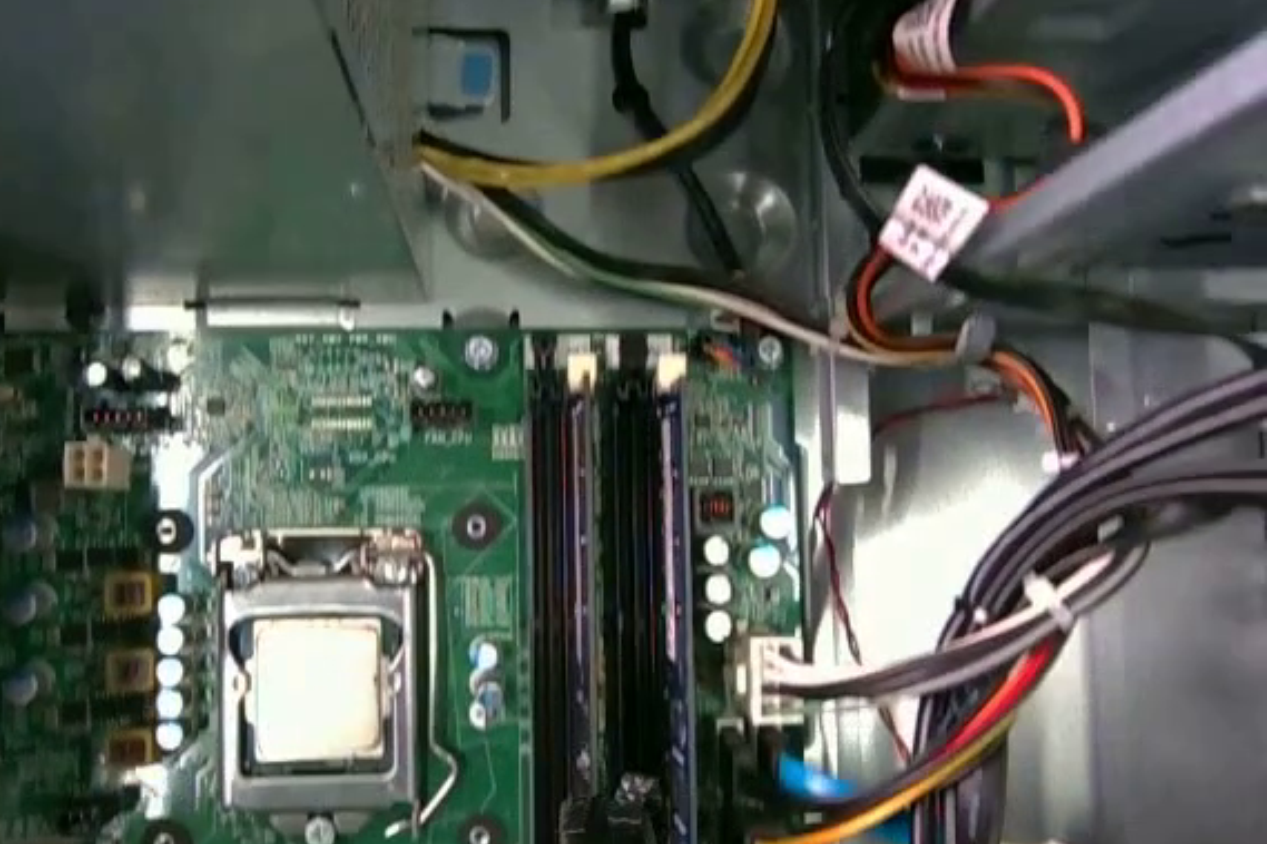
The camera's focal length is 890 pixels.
**How far should the jaws open to grab the silver processor socket (cm)? Return JSON.**
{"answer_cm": 4.6}

**Find the distance between the silver processor socket and the camera. Give it in cm. Return JSON.**
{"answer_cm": 20.7}

**What's the depth of the long black slot strips in this frame (cm)? Return JSON.**
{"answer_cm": 21.3}

**Next, the distance between the silver processor socket at pixel (315, 687) and the long black slot strips at pixel (548, 586). Give it in cm. Return JSON.**
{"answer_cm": 6.0}

**How far away does the green circuit board sit from the point where this was shot (cm)? Return JSON.**
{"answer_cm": 21.8}

